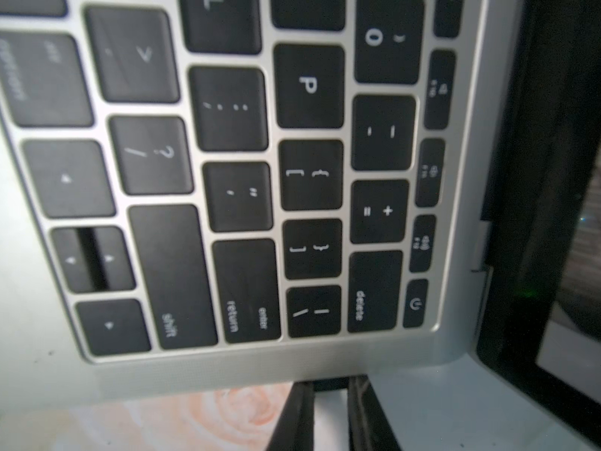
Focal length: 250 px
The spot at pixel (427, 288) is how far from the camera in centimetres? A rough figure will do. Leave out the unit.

7

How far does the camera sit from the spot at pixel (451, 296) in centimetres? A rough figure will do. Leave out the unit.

7

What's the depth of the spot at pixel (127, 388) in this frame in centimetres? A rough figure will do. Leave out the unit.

8

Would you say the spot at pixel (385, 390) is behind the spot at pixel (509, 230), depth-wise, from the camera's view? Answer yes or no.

Yes

